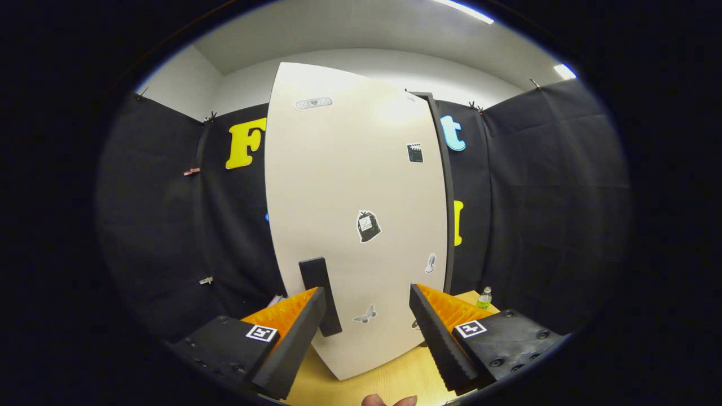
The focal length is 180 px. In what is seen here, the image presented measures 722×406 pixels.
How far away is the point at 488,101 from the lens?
93.7 cm

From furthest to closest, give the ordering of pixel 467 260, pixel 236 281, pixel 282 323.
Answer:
pixel 467 260 > pixel 236 281 > pixel 282 323

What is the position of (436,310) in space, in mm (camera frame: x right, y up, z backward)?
(47, -74, -96)

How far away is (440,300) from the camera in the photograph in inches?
4.25

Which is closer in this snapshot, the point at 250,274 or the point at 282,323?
the point at 282,323

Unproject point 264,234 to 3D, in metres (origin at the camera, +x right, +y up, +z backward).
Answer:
(-0.488, -0.137, -0.803)

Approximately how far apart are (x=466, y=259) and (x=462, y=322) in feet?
3.768

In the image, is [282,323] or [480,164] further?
[480,164]

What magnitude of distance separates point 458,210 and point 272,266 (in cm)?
106.8

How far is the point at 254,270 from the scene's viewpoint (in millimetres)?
759

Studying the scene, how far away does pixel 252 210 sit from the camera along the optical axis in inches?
31.48

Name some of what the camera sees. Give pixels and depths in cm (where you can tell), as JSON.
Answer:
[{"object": "light wooden table", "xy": [389, 378]}, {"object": "dark vertical handle", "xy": [315, 274]}, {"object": "white shoe cabinet door", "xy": [350, 186]}, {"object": "green label", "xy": [484, 299], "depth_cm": 60.0}]

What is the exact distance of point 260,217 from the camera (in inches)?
31.76

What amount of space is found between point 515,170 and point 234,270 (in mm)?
1654

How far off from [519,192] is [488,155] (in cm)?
34.6

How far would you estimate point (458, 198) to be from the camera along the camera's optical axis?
0.977 meters

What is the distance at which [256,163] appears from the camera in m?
0.801

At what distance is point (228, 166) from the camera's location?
2.547ft
